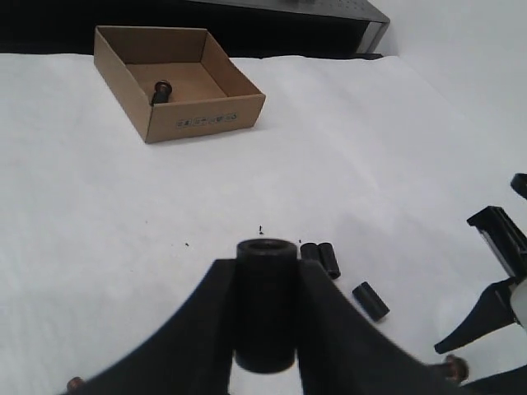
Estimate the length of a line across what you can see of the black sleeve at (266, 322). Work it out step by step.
Actual size ~ 3.5 cm
Endpoints: (266, 238), (266, 374)
Size in pixels = 374 - 238 = 136 px
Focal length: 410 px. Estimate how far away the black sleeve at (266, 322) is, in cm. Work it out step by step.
Distance = focal length * actual size / size in pixels = 410 * 3.5 / 136 = 10.6 cm
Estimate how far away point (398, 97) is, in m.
0.746
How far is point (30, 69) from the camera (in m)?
0.445
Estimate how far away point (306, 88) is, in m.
0.646
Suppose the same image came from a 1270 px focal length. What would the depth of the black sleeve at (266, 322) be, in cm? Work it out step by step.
Distance = focal length * actual size / size in pixels = 1270 * 3.5 / 136 = 32.7 cm
